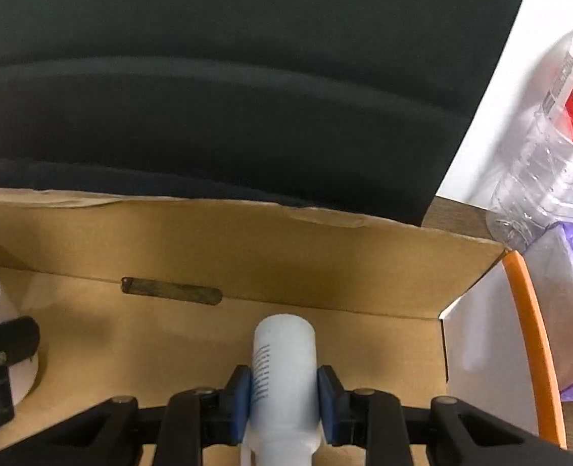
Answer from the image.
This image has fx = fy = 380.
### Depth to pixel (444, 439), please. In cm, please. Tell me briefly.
7 centimeters, roughly.

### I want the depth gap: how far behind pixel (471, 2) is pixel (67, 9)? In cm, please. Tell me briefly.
Pixel (67, 9) is 2 centimeters farther back.

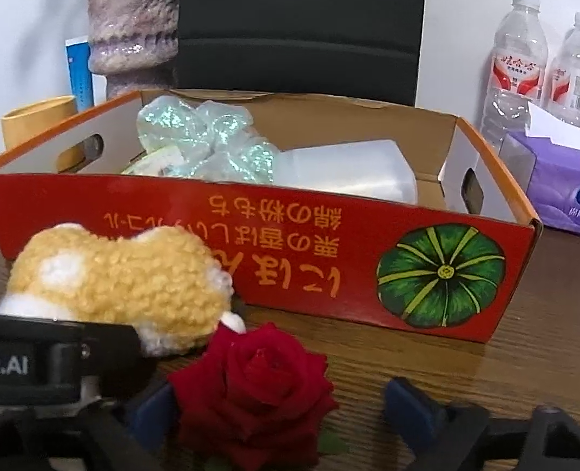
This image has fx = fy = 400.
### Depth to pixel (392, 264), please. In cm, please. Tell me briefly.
18 centimeters, roughly.

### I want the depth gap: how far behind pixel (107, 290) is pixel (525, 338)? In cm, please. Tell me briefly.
Pixel (525, 338) is 5 centimeters farther back.

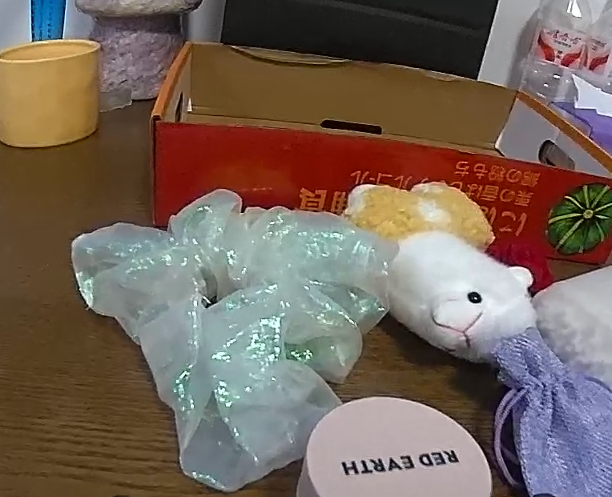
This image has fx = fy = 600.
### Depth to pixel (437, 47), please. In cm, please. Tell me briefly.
56 centimeters, roughly.

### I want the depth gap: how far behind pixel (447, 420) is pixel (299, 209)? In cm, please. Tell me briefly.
Pixel (299, 209) is 19 centimeters farther back.

